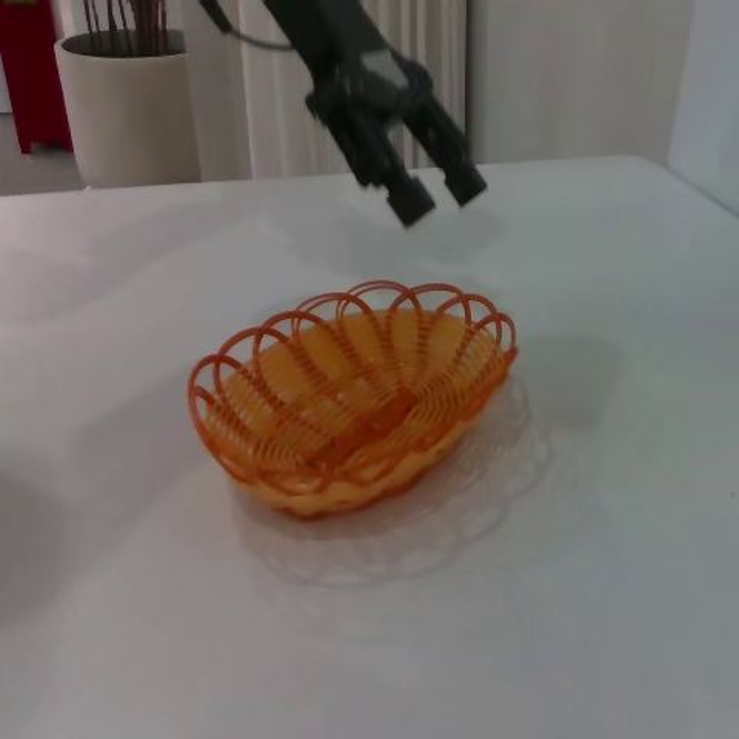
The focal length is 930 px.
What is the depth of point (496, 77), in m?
1.781
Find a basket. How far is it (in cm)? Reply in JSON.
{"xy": [327, 407], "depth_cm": 46.9}
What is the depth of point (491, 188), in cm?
77.9
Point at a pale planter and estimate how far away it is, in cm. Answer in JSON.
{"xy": [128, 107], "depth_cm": 185.6}
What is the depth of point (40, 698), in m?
0.315
